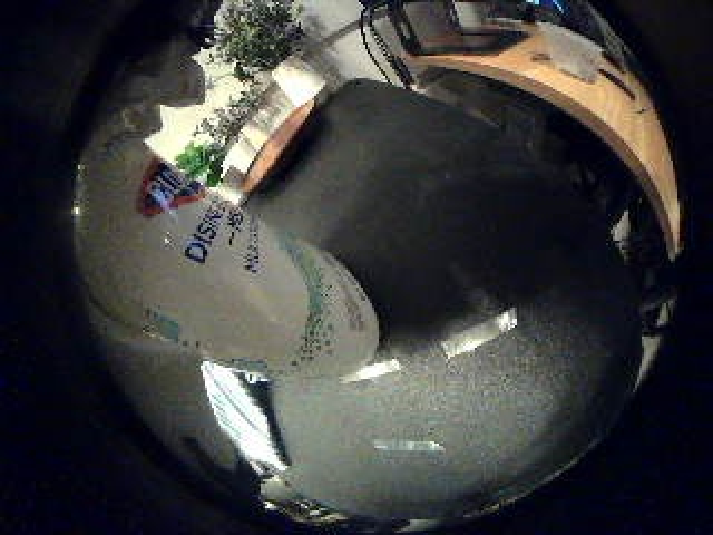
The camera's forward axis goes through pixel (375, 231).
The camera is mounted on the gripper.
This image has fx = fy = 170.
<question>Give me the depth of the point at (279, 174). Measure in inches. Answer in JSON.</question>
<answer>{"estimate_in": 12.0}</answer>
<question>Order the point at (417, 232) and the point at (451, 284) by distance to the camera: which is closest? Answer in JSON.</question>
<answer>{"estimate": "point at (451, 284)"}</answer>
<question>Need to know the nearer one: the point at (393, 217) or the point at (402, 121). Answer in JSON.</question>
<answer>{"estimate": "point at (393, 217)"}</answer>
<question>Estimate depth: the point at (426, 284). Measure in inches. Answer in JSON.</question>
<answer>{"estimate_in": 3.8}</answer>
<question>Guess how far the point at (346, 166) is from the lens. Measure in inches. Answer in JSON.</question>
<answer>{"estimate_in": 7.4}</answer>
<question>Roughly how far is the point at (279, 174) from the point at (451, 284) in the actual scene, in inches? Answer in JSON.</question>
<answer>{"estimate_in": 14.0}</answer>
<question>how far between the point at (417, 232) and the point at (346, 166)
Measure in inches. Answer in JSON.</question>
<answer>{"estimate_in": 4.9}</answer>
